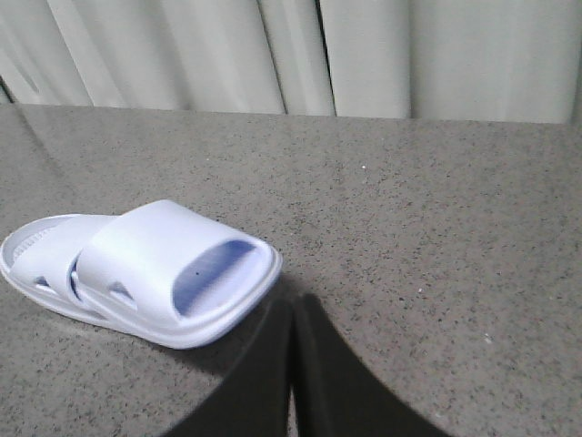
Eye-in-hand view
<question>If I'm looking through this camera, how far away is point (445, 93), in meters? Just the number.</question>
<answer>0.523</answer>
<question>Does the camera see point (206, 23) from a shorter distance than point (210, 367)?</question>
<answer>No.</answer>
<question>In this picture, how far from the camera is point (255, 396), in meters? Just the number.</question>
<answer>0.071</answer>
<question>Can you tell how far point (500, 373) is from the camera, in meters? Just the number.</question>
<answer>0.276</answer>
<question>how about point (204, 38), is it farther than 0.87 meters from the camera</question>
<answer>No.</answer>
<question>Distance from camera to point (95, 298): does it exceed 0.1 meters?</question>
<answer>Yes.</answer>
